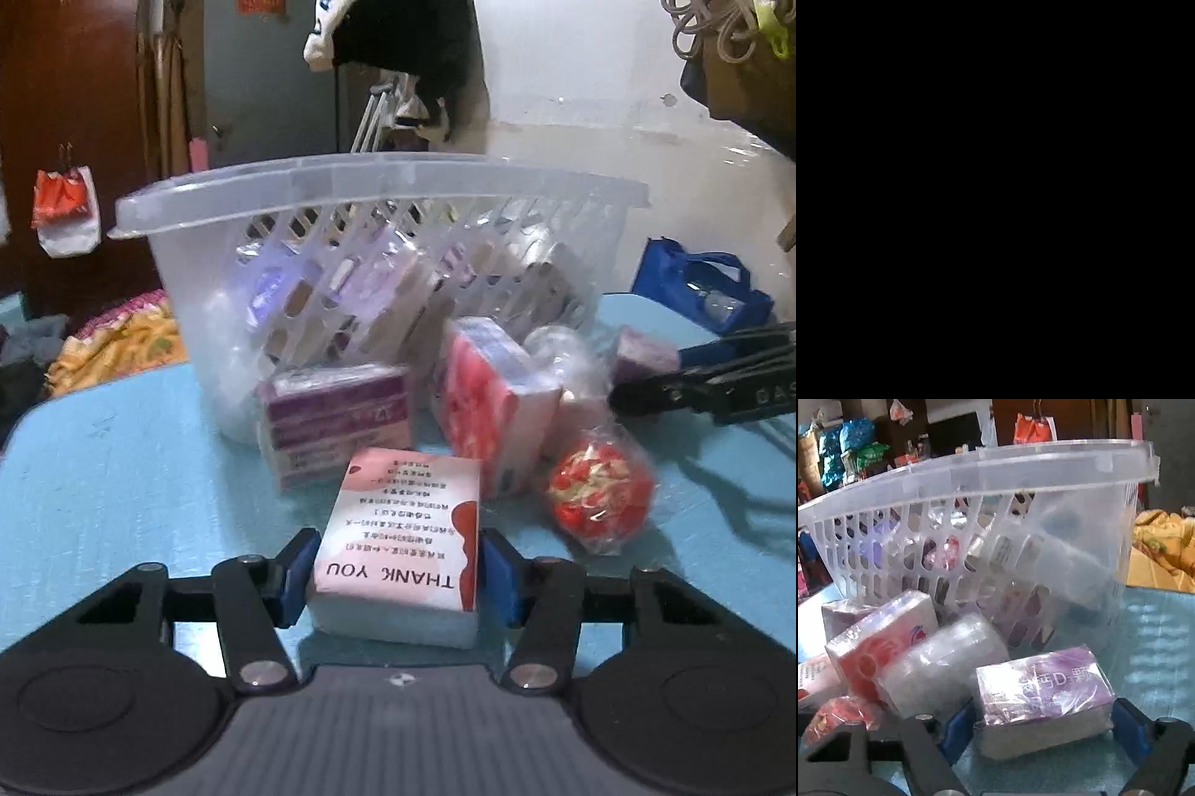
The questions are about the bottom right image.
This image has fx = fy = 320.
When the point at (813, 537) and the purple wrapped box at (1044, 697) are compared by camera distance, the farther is the point at (813, 537).
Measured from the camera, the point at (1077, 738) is 0.12 m away.
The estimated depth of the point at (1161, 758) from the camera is 0.06 m.
